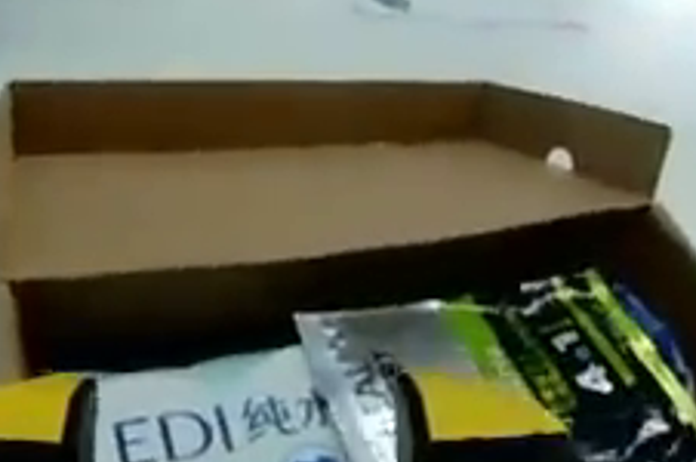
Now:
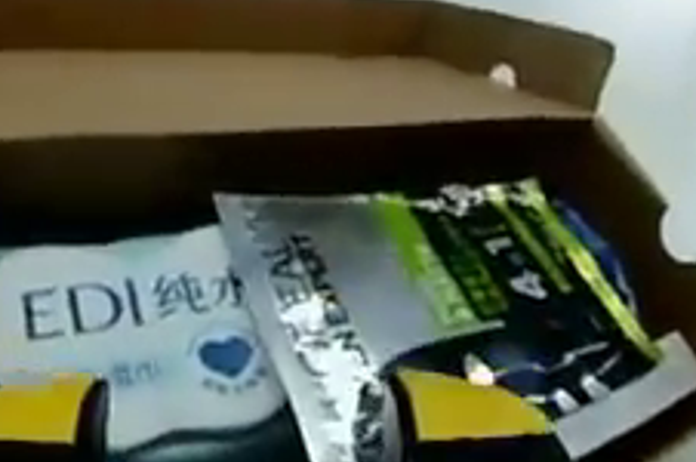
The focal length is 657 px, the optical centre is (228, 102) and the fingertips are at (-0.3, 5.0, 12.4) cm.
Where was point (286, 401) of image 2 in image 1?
out of view
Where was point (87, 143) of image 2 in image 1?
[167, 273]
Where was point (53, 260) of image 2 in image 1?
[141, 388]
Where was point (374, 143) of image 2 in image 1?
[444, 251]
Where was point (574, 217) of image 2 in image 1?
[634, 302]
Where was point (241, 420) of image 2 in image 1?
out of view
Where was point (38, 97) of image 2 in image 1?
[109, 216]
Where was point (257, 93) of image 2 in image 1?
[321, 195]
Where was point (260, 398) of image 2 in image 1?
out of view
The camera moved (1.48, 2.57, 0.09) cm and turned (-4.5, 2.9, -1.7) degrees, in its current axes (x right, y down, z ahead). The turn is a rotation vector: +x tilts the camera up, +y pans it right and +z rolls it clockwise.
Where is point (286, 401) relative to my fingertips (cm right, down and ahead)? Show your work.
In image 1: out of view, so can't triangulate
Depth ≈ 17.9 cm
Right of the camera ≈ 1.7 cm
Down from the camera ≈ 8.8 cm
From the fingertips = (right, down, depth) − fingertips = (1.7, 8.8, 17.9) − (-0.3, 5.0, 12.4) = (2.0, 3.8, 5.5) cm
Is that point where the fingertips would close? no
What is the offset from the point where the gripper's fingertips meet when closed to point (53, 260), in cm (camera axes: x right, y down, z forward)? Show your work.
In image 1: (141, 388)
Lens distortion: too large to triangulate
Depth ≈ 20.3 cm
Right of the camera ≈ -5.6 cm
Down from the camera ≈ 5.1 cm
From the fingertips = (right, down, depth) − fingertips = (-5.6, 5.1, 20.3) − (-0.3, 5.0, 12.4) = (-5.3, 0.1, 7.9) cm
Is that point where the fingertips would close? no
